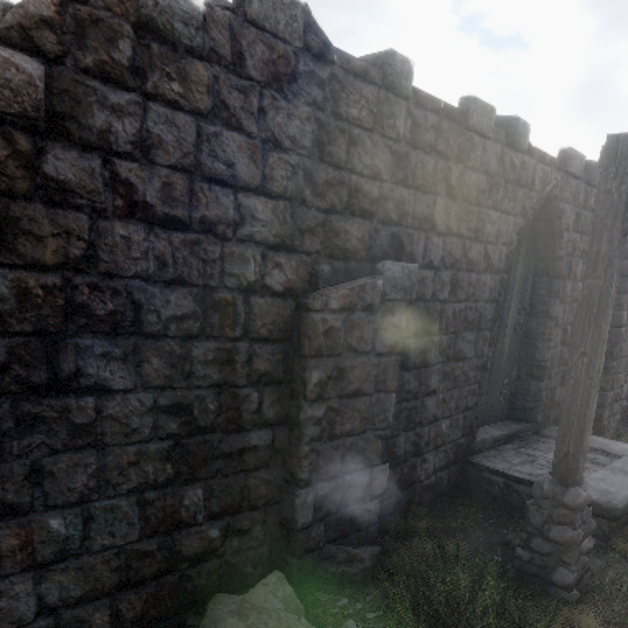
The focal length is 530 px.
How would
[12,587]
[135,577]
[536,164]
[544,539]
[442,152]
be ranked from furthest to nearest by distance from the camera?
1. [536,164]
2. [442,152]
3. [544,539]
4. [135,577]
5. [12,587]

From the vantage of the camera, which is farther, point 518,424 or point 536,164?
point 518,424

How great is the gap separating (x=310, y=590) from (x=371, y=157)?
4.41 meters

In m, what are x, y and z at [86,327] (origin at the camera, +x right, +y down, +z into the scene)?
(-1.55, 0.13, 3.94)

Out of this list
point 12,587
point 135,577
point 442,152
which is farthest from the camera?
point 442,152

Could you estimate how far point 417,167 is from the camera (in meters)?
6.05

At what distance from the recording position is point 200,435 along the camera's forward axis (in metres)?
4.59

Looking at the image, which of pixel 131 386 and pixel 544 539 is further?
pixel 544 539

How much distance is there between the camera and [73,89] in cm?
383

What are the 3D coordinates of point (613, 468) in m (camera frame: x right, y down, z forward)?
(4.74, 2.43, 7.53)

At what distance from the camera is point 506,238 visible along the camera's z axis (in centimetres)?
762

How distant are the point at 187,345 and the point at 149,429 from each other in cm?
73

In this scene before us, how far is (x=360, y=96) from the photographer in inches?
212

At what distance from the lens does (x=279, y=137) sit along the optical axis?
487 centimetres

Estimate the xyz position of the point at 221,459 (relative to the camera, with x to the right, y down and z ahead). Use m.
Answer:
(-0.82, 1.32, 4.75)

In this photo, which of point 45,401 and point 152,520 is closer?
point 45,401

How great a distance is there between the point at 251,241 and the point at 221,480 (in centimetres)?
214

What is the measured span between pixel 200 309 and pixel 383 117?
2735 mm

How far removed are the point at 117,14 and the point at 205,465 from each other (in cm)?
332

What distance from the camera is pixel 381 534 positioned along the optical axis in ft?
20.8

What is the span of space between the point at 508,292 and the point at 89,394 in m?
6.70

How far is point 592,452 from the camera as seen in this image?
8.45 m

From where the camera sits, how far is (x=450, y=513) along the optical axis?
7151 millimetres
